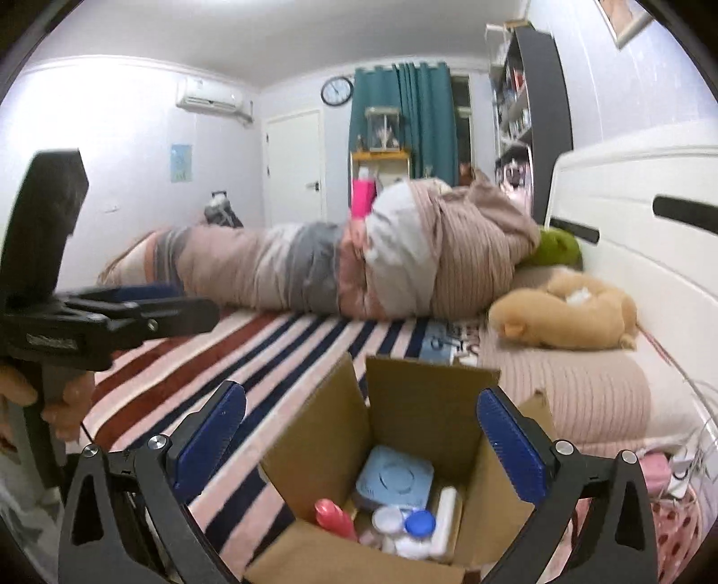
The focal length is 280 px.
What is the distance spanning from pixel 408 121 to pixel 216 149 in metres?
2.145

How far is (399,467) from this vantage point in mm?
274

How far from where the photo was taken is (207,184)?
8.124ft

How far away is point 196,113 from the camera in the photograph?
2.033 meters

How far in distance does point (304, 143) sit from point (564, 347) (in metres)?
3.474

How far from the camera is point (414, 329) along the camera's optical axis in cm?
68.9

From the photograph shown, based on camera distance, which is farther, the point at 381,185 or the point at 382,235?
the point at 381,185

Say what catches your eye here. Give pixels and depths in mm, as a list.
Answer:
- cardboard box [416,453]: 287 mm
- striped blanket [251,359]: 565 mm

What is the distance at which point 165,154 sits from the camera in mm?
1868

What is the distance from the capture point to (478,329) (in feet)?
2.141

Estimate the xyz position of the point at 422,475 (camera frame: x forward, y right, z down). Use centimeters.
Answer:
(26.6, 7.2, 19.2)

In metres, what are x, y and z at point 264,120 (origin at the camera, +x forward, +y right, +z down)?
(2.949, -1.263, -2.508)

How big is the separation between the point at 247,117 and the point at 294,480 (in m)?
3.846

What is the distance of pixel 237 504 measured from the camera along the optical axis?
0.248 metres

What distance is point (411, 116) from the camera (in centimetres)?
238.8

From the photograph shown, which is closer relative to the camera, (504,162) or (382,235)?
(382,235)

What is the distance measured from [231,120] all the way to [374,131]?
176.4 centimetres
